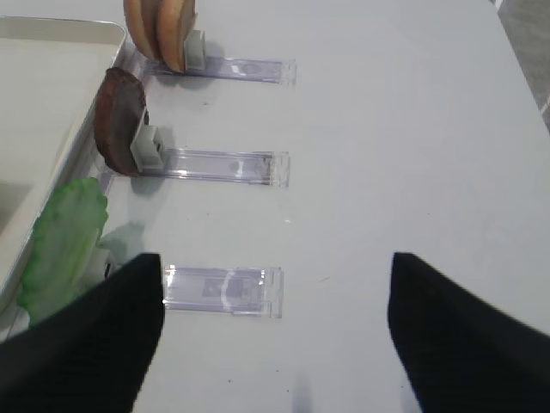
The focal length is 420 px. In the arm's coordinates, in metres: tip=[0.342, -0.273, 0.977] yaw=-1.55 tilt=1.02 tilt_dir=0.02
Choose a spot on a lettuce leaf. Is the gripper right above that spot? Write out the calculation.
Lettuce leaf: pixel (64, 242)
Spot straight below the gripper: (271, 409)
Error right in the image ≈ -0.129 m
Error up in the image ≈ 0.080 m
Image right, in the arm's axes = (cos(yaw), sin(yaw)) = (cos(-1.55), sin(-1.55)) = (0.021, -1.000)
Image up, in the arm's axes = (-sin(yaw), cos(yaw)) = (1.000, 0.021)
Move = error right × image right + error up × image up = -0.129 × (0.021, -1.000) + 0.080 × (1.000, 0.021) = (0.077, 0.131) m
Target = tip + move = (0.342, -0.273) + (0.077, 0.131) = (0.419, -0.142) m
Length of the move = √(0.077² + 0.131²) = 0.152 m
Lined up (within 0.02 m)? 0.152 ≥ 0.02, so no
